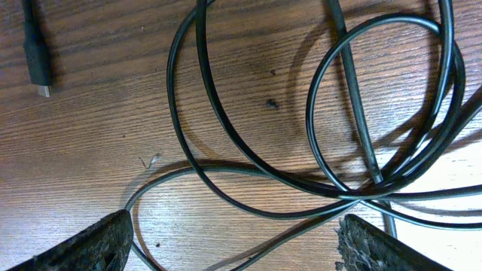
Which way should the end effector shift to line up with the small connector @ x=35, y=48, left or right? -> My answer: left.
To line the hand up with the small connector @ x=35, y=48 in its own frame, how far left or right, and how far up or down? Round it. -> Move the gripper 0.11 m left and 0.06 m up.
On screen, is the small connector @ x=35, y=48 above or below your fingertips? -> The small connector @ x=35, y=48 appears above the fingertips in the photo.
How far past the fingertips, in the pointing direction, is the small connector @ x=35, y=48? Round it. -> Close to 0.07 m.
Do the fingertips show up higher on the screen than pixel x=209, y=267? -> Yes.
